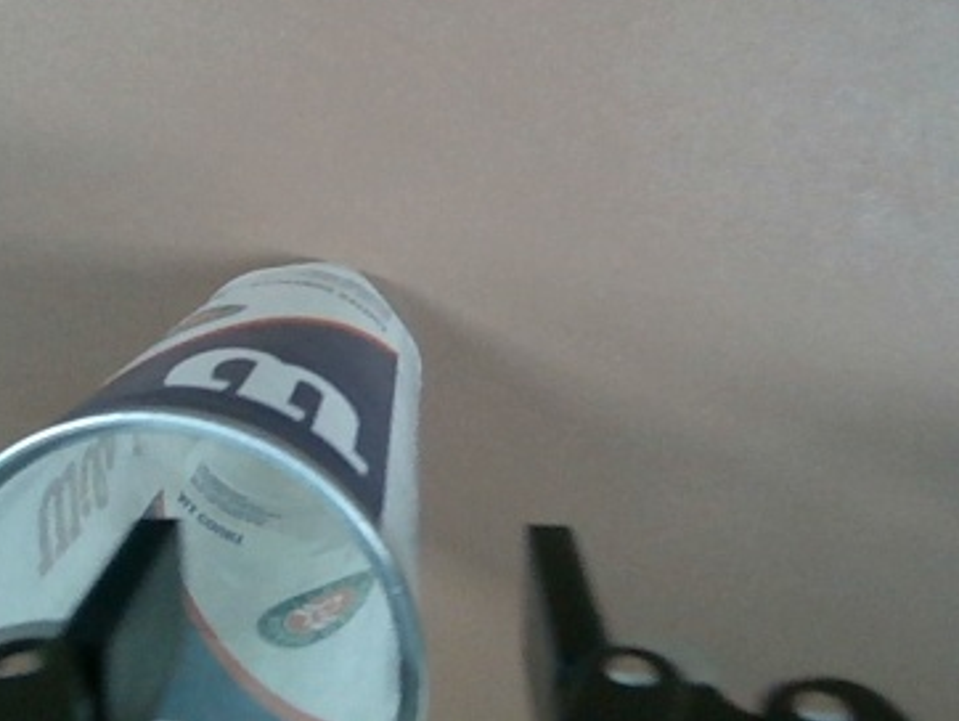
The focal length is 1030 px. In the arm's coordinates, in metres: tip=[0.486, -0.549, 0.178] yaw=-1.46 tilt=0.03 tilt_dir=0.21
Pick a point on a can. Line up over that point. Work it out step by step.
Can: at (263, 428)
Spot straight below the gripper: (388, 378)
Offset right in the image: about -0.011 m
Offset up in the image: about 0.032 m, ignoring height (the point only appears below the landing spot because of the viewpoint)
Image right, in the arm's axes = (cos(yaw), sin(yaw)) = (cos(-1.46), sin(-1.46)) = (0.111, -0.994)
Image up, in the arm's axes = (-sin(yaw), cos(yaw)) = (0.994, 0.111)
Move = offset right * image right + offset up * image up = -0.011 * (0.111, -0.994) + 0.032 * (0.994, 0.111) = (0.031, 0.014) m
Target = tip + move = (0.486, -0.549) + (0.031, 0.014) = (0.517, -0.535) m
Length of the move = sqrt(0.031^2 + 0.014^2) = 0.034 m
Lined up already (within 0.02 m)? 0.034 >= 0.02, so no
